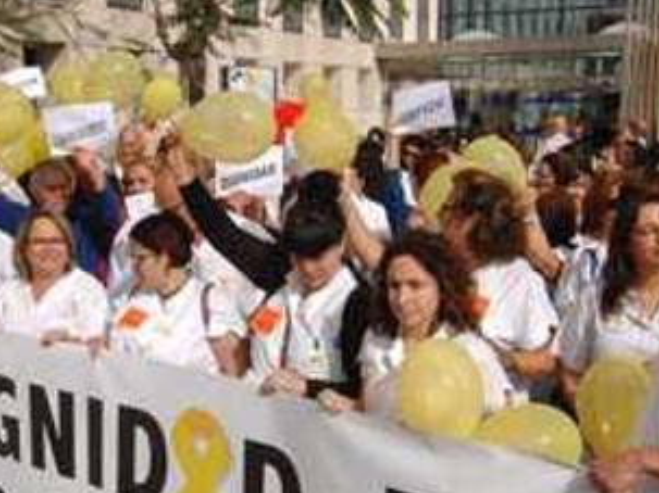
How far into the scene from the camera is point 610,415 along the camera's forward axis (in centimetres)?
279

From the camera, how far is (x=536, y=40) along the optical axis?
104 feet

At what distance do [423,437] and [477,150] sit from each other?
2931 millimetres

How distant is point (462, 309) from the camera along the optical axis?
3.35 m

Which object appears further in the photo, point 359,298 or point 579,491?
point 359,298

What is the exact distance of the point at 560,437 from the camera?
109 inches

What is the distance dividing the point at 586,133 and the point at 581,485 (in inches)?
474

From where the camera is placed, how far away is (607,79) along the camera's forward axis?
34.3m

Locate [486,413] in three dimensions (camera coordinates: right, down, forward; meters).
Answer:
(0.46, 0.49, 3.24)

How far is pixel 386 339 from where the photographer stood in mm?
3372

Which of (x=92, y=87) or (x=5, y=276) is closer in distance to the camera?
(x=5, y=276)

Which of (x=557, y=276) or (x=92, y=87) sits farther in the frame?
(x=92, y=87)

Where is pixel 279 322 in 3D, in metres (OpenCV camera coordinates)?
(-0.17, 0.27, 3.85)

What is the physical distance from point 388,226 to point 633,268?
9.00ft

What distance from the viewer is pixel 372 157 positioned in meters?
7.55

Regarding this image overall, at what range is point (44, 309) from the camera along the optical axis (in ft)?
13.8

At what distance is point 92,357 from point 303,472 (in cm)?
99

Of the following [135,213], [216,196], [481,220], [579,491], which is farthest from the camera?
[135,213]

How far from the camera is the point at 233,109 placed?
453 cm

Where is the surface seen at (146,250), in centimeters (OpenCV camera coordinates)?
(-66, 2, 403)

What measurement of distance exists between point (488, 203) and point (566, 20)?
117ft

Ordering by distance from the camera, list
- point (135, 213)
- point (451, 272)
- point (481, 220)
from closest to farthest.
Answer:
1. point (451, 272)
2. point (481, 220)
3. point (135, 213)

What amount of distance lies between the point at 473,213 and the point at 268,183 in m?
1.07
